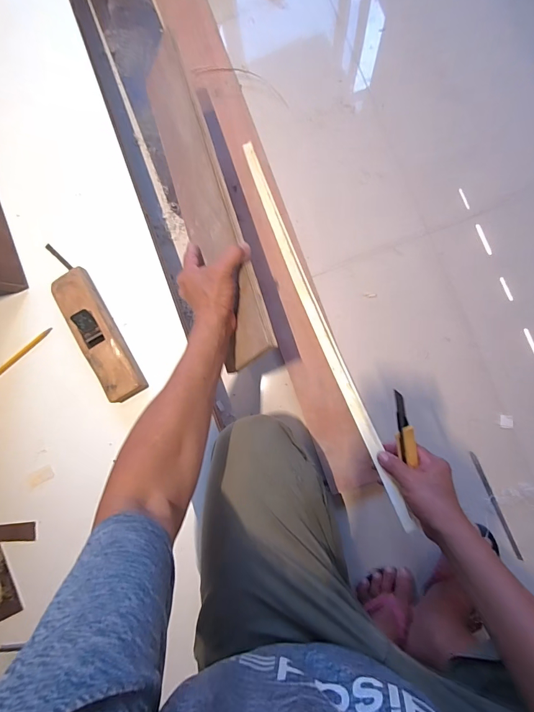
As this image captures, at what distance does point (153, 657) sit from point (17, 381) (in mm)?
552

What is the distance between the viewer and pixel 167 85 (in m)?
0.611

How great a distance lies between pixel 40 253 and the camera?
0.650m

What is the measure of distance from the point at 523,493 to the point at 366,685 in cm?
50.5

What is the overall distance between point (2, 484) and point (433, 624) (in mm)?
738

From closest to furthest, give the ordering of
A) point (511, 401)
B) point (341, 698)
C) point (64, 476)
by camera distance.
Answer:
point (341, 698), point (64, 476), point (511, 401)

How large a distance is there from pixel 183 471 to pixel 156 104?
2.135 feet

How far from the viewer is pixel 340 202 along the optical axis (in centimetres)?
74.1

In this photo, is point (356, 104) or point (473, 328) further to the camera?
point (356, 104)

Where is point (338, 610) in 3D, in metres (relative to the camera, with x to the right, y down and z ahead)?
(0.081, 0.290, 0.411)

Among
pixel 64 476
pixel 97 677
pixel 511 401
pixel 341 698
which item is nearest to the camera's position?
pixel 97 677

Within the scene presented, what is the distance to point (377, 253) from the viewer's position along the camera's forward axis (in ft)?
2.372

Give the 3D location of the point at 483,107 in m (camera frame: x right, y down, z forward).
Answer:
(0.457, -0.523, 0.761)

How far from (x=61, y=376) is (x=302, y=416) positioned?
43.2 cm

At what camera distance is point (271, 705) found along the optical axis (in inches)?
10.32

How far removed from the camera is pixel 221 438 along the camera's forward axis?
0.546 metres

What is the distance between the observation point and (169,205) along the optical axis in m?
0.774

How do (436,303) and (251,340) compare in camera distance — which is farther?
(436,303)

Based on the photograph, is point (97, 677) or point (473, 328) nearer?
point (97, 677)

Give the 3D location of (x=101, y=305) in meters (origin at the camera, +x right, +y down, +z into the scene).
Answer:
(-0.281, -0.085, 0.611)

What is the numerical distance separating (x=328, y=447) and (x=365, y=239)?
42.2 centimetres

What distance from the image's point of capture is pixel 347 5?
0.783 meters

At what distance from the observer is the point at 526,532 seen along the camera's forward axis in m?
0.639
